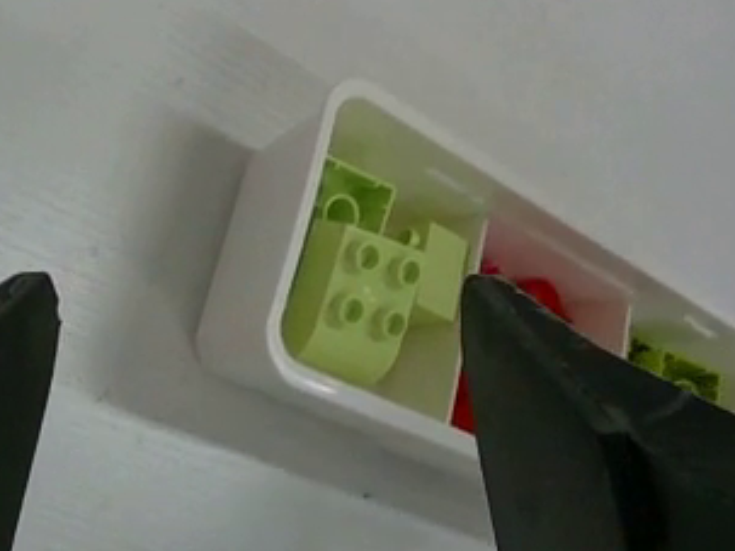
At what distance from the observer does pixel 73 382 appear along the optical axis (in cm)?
28.6

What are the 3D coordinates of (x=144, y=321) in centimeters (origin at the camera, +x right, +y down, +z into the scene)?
(-7.2, 1.5, 30.3)

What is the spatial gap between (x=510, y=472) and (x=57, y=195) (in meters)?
0.206

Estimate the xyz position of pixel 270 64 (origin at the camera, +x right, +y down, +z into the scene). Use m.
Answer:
(-0.036, -0.078, 0.346)

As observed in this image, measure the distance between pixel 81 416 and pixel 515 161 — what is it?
0.227 metres

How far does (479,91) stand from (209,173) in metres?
0.146

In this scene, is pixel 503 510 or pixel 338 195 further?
pixel 338 195

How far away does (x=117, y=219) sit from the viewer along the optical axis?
301 millimetres

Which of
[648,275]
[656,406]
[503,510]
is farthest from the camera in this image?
[648,275]

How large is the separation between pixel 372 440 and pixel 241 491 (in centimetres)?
5.7

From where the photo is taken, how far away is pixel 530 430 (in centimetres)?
11.4

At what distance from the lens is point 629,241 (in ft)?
1.544

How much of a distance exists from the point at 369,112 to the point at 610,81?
222 millimetres

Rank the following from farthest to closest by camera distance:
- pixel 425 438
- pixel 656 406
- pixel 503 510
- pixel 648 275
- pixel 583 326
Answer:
1. pixel 583 326
2. pixel 648 275
3. pixel 425 438
4. pixel 503 510
5. pixel 656 406

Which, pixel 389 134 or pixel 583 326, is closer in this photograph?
pixel 389 134

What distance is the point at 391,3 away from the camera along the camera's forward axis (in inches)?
15.33

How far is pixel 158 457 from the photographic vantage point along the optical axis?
0.301 metres

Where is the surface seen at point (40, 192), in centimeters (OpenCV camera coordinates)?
(-10.1, -2.5, 28.5)

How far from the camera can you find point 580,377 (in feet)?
0.335

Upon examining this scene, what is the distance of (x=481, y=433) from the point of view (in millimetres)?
141

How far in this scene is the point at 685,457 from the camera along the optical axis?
0.264 ft

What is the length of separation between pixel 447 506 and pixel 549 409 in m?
0.280

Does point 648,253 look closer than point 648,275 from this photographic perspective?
No
